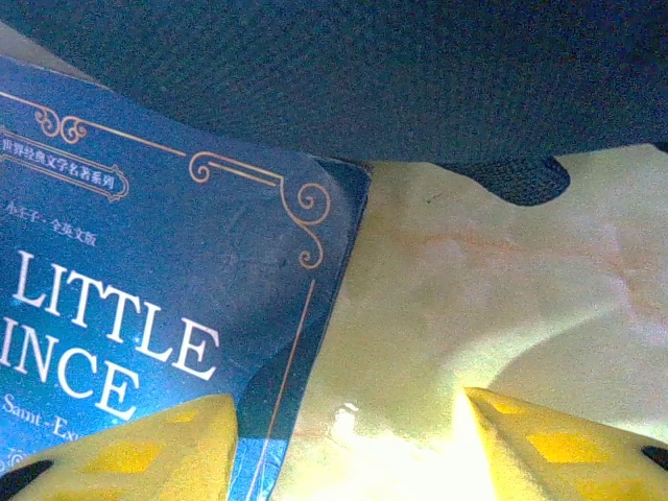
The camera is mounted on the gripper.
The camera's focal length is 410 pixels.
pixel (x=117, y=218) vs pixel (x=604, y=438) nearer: Pixel (x=604, y=438)
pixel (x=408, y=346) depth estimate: 9.5 cm
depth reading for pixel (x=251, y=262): 9.3 cm
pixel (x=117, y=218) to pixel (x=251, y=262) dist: 3.5 cm
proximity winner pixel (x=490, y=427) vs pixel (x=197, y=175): Pixel (x=490, y=427)
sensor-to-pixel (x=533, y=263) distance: 8.7 cm
